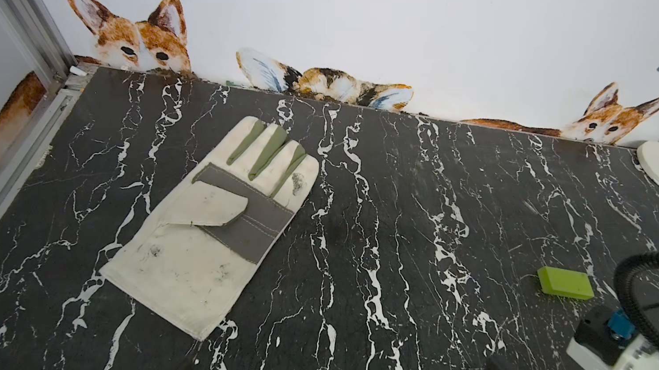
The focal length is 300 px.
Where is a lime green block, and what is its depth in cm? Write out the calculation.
Position in the image: (568, 283)
Endpoints: (539, 278), (591, 288)
Apparent size = sqrt((591 - 539)^2 + (288 - 278)^2) = 53 px
Actual size: about 6.8 cm
Distance from the camera = focal length * actual size / apparent size = 300 * 6.8 / 53 = 38.5 cm
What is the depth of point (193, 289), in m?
0.29
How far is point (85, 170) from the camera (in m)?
0.34
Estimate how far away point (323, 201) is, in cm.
38.2
